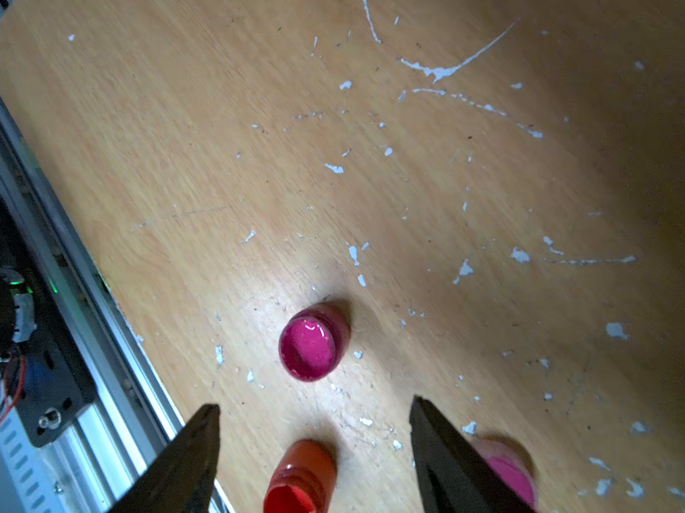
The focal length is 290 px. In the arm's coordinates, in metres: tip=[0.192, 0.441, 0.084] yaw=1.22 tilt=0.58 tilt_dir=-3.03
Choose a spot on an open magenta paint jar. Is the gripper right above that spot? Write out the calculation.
Open magenta paint jar: pixel (308, 344)
Going straight down, the gripper lands at: (336, 370)
Gap right in the image ~ -0.014 m
Gap up in the image ~ 0.011 m
Image right, in the arm's axes = (cos(yaw), sin(yaw)) = (cos(1.22), sin(1.22)) = (0.344, 0.939)
Image up, in the arm's axes = (-sin(yaw), cos(yaw)) = (-0.939, 0.344)
Move = gap right * image right + gap up * image up = -0.014 * (0.344, 0.939) + 0.011 * (-0.939, 0.344) = (-0.015, -0.009) m
New position = tip + move = (0.192, 0.441) + (-0.015, -0.009) = (0.177, 0.432) m
Length of the move = sqrt((-0.015)**2 + (-0.009)**2) = 0.017 m
Lined up (within 0.02 m)? 0.017 < 0.02, so yes
